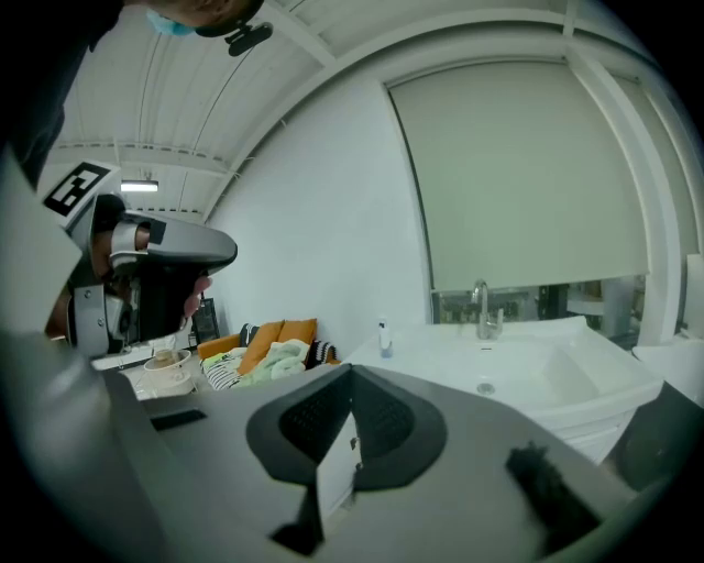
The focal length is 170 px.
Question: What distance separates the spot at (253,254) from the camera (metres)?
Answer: 1.62

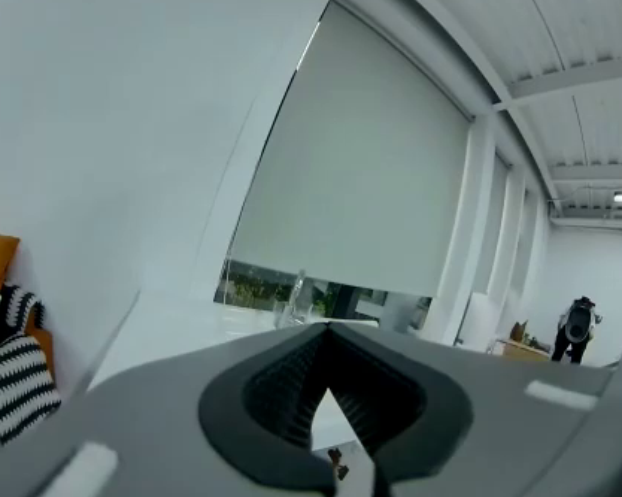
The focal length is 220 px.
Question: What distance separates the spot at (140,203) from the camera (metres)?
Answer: 0.62

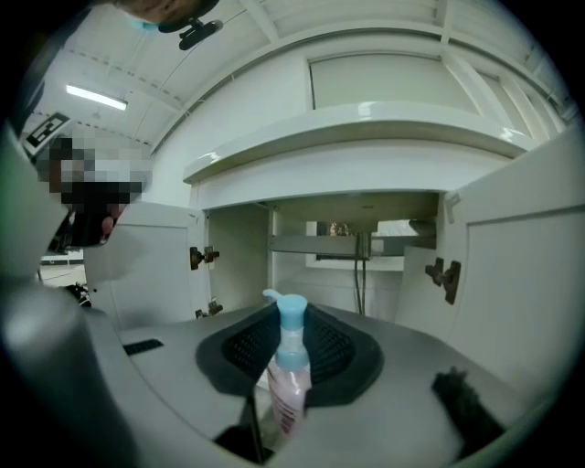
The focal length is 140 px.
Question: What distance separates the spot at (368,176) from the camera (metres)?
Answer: 0.19

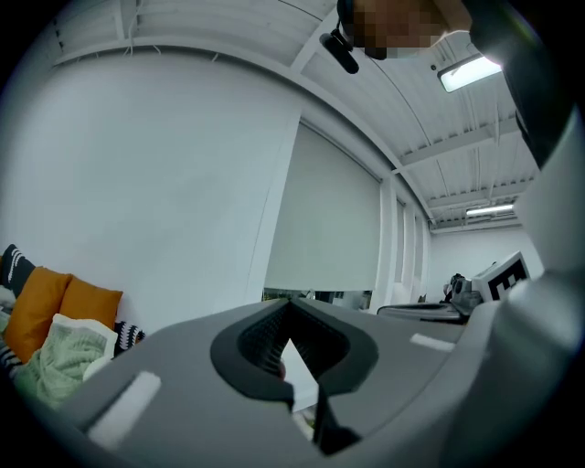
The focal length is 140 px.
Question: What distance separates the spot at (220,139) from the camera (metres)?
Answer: 0.68

